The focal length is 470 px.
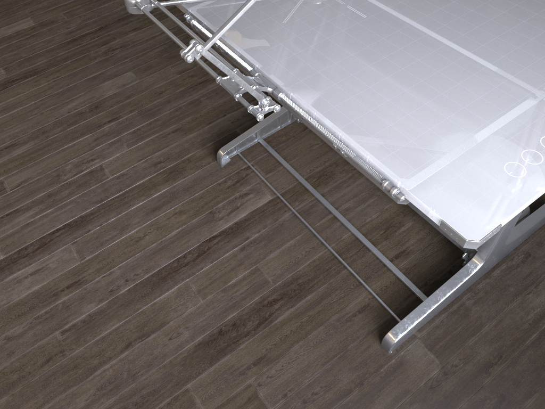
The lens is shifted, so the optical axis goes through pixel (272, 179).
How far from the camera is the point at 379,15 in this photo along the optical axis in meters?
1.36

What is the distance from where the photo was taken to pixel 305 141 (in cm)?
214

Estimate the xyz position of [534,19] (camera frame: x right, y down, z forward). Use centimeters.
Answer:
(72, -44, 129)

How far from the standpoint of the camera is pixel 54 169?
2162mm

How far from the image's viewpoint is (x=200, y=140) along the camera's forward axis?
2199mm

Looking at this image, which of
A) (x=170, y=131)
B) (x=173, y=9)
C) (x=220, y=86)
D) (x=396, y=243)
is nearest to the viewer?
(x=396, y=243)

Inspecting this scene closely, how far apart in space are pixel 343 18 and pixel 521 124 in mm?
582

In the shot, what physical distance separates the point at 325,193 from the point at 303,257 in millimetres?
313

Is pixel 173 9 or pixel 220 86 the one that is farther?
pixel 173 9

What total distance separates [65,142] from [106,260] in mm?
750

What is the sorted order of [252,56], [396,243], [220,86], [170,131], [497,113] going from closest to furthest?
[497,113], [252,56], [396,243], [170,131], [220,86]

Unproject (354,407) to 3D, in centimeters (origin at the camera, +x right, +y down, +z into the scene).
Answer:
(25, 68, 142)

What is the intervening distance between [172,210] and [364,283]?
83 centimetres

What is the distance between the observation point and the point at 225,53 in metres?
1.38

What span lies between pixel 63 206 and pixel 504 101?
1727 mm

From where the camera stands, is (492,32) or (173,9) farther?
(173,9)

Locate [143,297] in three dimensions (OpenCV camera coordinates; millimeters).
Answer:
(-468, 428, 1709)

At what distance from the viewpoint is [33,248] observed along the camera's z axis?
1.89 m

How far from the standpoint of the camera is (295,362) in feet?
4.97

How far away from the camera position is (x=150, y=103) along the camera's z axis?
2404 mm

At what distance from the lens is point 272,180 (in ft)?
6.59

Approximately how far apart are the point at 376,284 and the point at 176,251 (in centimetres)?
76

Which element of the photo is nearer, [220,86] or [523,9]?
[523,9]
